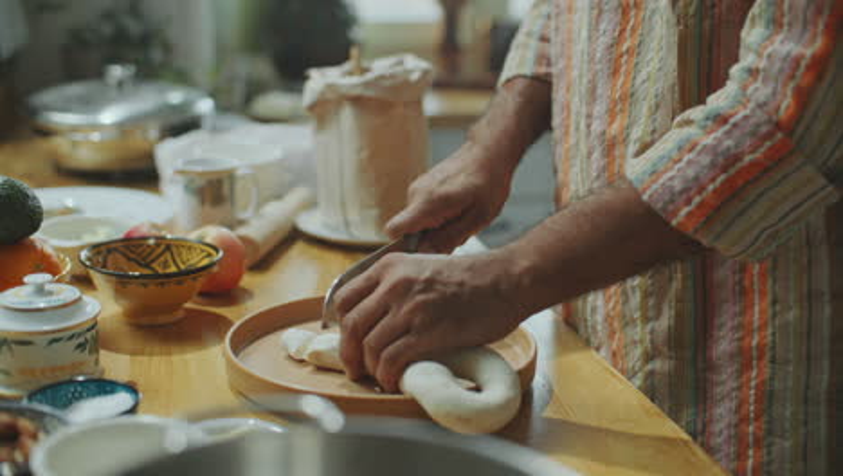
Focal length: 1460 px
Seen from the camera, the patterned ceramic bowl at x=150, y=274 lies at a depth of 1.66 m.
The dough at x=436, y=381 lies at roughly 1.43 m from the camera.
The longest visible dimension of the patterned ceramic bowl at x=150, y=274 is 0.14 m.
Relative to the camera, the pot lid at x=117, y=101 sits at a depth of 2.40 m.
